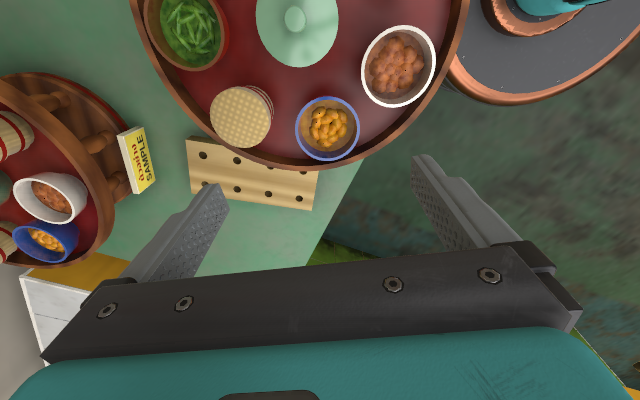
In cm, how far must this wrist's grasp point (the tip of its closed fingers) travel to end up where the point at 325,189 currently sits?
41.9

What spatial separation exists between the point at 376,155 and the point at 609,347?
2.80 metres

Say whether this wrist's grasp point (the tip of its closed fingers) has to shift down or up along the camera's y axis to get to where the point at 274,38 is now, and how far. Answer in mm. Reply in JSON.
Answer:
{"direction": "up", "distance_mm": 150}

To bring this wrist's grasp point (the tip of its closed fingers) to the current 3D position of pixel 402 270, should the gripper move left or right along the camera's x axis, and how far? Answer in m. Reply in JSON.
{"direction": "right", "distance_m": 0.023}

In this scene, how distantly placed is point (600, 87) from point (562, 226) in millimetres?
796

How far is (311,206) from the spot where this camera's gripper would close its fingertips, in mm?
411

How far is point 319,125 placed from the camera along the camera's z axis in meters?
0.32

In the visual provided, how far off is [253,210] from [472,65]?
0.70 metres

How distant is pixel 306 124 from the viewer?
1.063ft

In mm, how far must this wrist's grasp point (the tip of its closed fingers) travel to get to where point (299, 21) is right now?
167

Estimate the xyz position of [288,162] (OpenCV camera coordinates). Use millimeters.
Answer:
(-44, -53, 360)

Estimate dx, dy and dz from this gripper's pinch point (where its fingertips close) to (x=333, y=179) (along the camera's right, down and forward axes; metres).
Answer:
(0.033, -0.035, 0.405)

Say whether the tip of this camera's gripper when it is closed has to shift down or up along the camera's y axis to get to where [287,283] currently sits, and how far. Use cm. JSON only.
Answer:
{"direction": "down", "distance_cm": 3.0}

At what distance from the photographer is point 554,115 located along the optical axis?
1.20 m

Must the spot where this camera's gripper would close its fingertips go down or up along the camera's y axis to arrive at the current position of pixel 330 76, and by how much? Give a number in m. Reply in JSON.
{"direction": "up", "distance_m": 0.143}

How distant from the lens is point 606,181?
137.1 centimetres

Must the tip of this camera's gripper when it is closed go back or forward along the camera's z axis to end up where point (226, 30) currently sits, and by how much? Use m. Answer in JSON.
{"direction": "forward", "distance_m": 0.113}

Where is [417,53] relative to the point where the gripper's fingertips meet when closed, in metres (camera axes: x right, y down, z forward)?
(0.110, -0.151, 0.129)

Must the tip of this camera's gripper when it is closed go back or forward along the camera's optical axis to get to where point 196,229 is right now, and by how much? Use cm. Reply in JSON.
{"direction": "back", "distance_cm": 2.9}

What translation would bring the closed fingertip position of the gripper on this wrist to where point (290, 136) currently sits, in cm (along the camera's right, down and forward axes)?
(-3.8, -7.9, 20.5)
